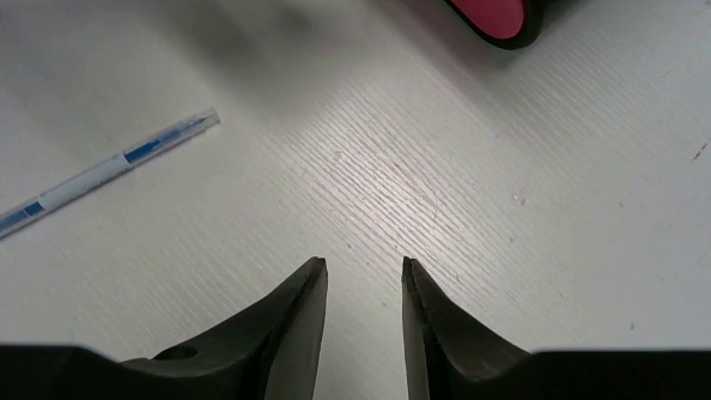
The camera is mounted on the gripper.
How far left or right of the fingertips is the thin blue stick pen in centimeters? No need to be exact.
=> left by 10
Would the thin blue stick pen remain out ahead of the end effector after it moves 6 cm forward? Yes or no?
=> Yes.
